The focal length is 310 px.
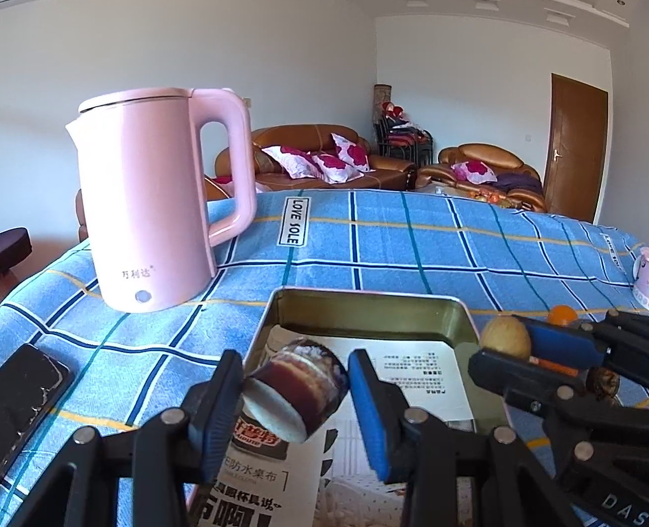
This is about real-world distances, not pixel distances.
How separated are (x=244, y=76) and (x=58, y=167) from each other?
1733 mm

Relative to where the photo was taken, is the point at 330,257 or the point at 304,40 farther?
the point at 304,40

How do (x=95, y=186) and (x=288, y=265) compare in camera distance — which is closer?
(x=95, y=186)

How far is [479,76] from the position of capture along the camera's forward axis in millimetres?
3180

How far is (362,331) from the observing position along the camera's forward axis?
0.818ft

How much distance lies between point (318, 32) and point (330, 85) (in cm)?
70.0

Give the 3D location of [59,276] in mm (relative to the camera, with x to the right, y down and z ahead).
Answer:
(-308, 11, 259)

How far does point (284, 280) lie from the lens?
324 millimetres

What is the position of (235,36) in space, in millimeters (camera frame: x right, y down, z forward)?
(-712, -2015, 2071)

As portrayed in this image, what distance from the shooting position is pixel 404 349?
23.5 cm

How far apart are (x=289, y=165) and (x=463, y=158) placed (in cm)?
237.5

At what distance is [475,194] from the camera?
196.2cm

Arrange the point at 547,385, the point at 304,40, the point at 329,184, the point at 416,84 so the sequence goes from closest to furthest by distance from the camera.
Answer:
the point at 547,385 < the point at 329,184 < the point at 304,40 < the point at 416,84

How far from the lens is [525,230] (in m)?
0.412

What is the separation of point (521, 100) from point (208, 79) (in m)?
3.711

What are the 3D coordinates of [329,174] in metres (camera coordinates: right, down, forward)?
(0.045, -0.732, 2.442)

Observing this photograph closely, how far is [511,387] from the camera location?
0.097 meters

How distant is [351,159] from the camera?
2.933 meters

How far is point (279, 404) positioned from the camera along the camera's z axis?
0.311ft

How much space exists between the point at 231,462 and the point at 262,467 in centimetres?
1.8

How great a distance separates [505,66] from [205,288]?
14.867 feet

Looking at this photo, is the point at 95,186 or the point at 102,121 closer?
the point at 102,121

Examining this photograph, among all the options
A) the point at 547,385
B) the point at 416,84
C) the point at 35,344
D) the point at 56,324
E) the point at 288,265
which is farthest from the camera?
the point at 416,84
